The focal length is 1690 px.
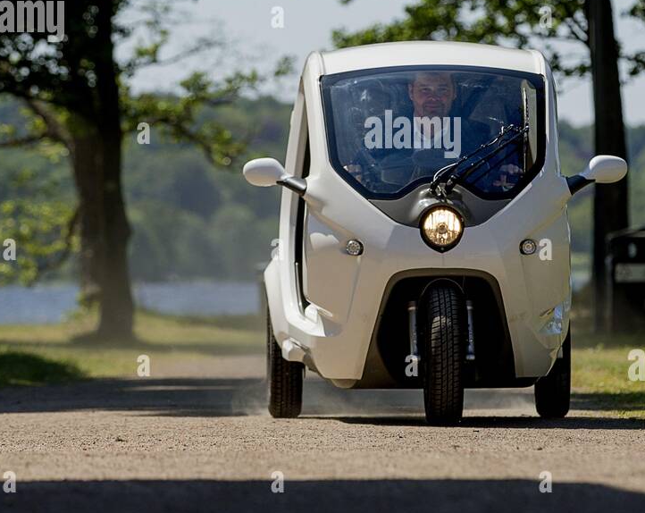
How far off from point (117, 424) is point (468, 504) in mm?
5805

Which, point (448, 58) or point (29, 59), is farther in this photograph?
point (29, 59)

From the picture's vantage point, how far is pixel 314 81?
1116cm

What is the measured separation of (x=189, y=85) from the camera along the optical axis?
36.8 metres

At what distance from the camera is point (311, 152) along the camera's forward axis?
36.1 ft

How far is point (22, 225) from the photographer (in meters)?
41.4

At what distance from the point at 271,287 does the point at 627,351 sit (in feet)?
33.6

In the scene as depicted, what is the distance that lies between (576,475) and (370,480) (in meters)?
0.87

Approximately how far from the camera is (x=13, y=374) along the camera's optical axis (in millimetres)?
19581

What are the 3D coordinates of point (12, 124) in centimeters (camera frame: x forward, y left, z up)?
(3931, 714, 304)

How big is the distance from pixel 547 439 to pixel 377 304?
5.26 feet

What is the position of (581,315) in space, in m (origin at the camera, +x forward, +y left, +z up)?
(29.54, -4.53, -1.03)

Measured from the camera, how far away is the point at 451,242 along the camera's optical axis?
10.3m

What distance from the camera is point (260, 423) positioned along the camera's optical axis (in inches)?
453

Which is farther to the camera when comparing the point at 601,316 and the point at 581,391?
the point at 601,316

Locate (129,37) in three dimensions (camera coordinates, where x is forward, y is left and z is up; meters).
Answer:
(31.89, 3.64, 4.12)

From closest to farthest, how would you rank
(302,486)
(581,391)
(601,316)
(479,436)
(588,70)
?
1. (302,486)
2. (479,436)
3. (581,391)
4. (601,316)
5. (588,70)

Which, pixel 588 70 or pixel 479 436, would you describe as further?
pixel 588 70

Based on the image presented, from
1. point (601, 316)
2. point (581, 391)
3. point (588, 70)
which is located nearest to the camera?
point (581, 391)

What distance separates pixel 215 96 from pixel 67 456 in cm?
2903

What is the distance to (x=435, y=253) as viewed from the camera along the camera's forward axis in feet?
33.7

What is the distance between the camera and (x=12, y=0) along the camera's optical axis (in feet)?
92.4

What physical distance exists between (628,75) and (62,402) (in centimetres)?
1998
